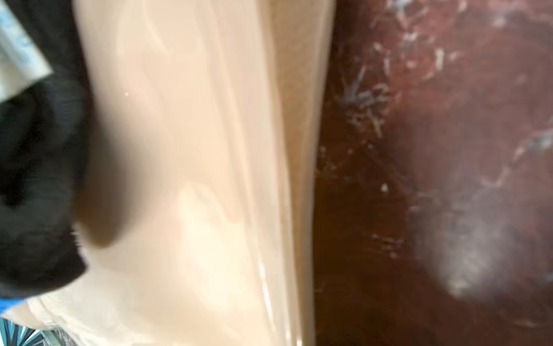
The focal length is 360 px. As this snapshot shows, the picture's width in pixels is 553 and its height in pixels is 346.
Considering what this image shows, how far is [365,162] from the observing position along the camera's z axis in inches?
2.90

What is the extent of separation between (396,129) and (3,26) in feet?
0.341

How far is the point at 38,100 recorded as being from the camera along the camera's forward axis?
0.356 ft

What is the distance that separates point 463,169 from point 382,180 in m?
0.016

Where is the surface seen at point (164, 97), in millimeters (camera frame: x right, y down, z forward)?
(-27, -17, 93)

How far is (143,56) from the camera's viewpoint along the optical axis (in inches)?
3.72

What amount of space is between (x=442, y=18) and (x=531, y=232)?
35 mm

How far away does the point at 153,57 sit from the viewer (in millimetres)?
92

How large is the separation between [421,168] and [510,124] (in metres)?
0.016

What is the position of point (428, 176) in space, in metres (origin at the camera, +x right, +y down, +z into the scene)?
(0.028, 0.001, 0.064)

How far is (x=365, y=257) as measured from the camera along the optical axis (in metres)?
0.078

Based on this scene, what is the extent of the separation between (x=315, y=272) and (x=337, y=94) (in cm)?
4.1

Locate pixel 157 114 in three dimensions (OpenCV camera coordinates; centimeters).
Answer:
(-3.0, -1.4, 9.6)

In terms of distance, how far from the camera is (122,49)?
0.326ft

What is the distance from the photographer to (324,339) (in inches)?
3.61

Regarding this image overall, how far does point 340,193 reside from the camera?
80mm

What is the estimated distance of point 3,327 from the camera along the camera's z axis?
23.74 inches

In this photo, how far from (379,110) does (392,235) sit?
2.4 cm
